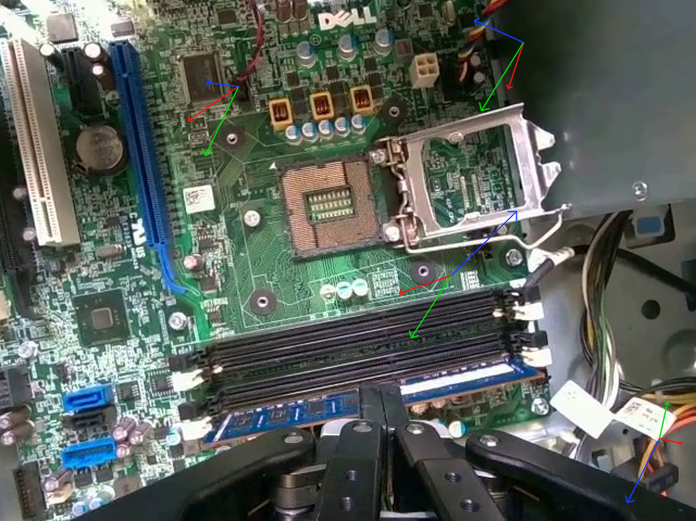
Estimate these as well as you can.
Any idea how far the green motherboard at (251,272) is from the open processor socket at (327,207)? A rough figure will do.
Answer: 2 in
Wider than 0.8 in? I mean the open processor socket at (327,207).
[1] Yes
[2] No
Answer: 1
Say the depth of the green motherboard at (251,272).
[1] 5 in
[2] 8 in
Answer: 2
